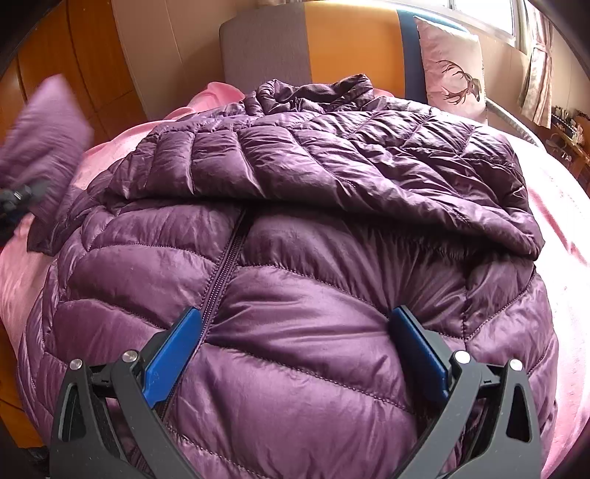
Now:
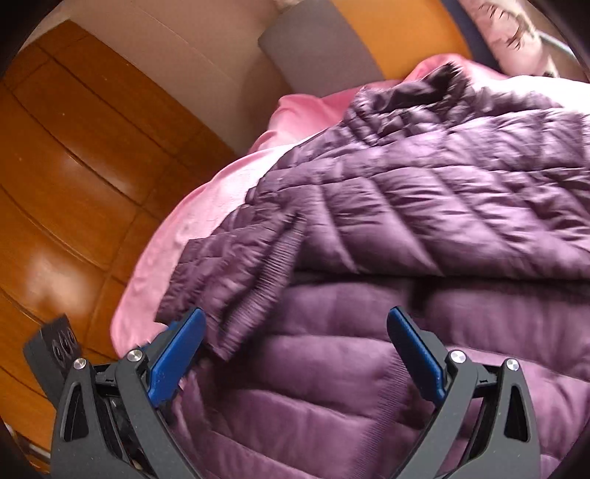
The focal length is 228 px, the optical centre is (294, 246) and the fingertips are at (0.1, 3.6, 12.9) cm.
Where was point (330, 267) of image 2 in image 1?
[175, 189]
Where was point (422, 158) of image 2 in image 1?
[288, 123]
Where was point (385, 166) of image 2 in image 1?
[253, 124]
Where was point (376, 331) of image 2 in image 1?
[195, 244]
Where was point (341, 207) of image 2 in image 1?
[202, 146]
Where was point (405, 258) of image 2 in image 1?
[236, 179]
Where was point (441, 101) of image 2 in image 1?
[337, 99]
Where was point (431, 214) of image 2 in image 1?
[272, 150]
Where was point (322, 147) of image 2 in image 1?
[216, 114]
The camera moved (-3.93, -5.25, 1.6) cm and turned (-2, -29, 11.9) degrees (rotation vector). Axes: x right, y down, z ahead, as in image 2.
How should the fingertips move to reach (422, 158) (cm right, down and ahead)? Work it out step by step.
Match in image 1: (288, 123)
Lens distortion: large, but it has little effect on this depth
With the camera's turn undone = (288, 123) rotated by (2, 29, -11.9) degrees = (381, 92)
Shift in y = 92 - 158 = -66 px
Pixels from centre = 92 - 246 = -154 px
Depth = (focal length · move down - pixels from centre · move ahead) / shift = (228 · (-5.25) - (-154) · 1.6) / (-66) = (-1197 - (-246.4)) / (-66) = -950.6 / (-66) = 14.4 cm
Right of the camera ≈ 9.7 cm
Down from the camera ≈ -6.7 cm
Offset = (right, down, depth) - fingertips = (9.7, -6.7, 14.4) - (0.1, 3.6, 12.9) = (9.6, -10.3, 1.5) cm
If I closed now, would that point be between the fingertips? no
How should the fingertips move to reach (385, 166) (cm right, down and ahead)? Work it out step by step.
Match in image 1: (253, 124)
Lens distortion: too large to triangulate
Estimated depth ≈ 16.0 cm
Right of the camera ≈ 7.1 cm
Down from the camera ≈ -6.3 cm
Offset = (right, down, depth) - fingertips = (7.1, -6.3, 16.0) - (0.1, 3.6, 12.9) = (7.0, -9.9, 3.1) cm
If I closed now, would that point be between the fingertips? no
